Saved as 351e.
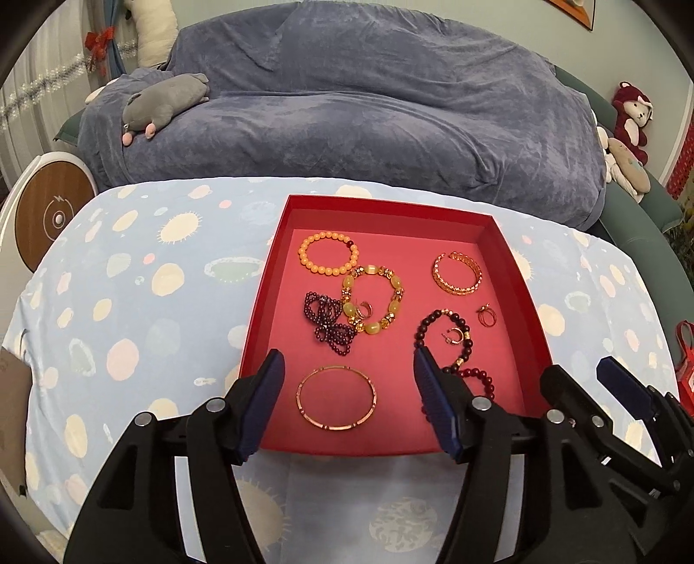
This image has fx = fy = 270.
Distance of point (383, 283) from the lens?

26.9 cm

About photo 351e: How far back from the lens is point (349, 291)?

25.4 cm

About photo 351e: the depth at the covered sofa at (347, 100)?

79.3 cm

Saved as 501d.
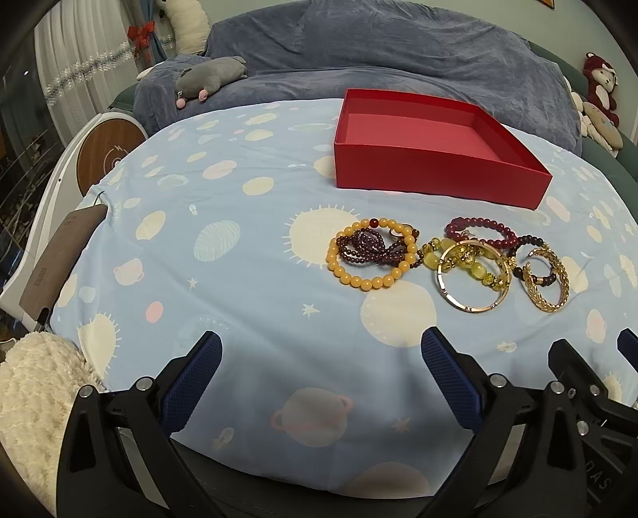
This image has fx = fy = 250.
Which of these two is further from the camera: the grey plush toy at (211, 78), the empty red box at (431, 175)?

the grey plush toy

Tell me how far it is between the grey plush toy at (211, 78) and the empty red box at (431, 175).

115.0 cm

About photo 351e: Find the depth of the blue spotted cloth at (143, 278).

25.1 cm

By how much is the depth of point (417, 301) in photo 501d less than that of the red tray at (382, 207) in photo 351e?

13.1 cm

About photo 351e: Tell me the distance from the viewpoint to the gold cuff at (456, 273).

28.3 cm

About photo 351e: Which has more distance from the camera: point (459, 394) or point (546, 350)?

point (546, 350)

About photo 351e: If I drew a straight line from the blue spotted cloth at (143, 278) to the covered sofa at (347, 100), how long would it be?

87.5 cm

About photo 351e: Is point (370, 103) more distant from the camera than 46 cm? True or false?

true

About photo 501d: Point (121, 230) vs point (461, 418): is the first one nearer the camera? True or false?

false

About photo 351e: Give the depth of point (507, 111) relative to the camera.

81.5 cm

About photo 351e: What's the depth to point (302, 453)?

16.3 cm

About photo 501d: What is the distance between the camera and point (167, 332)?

14.9 cm

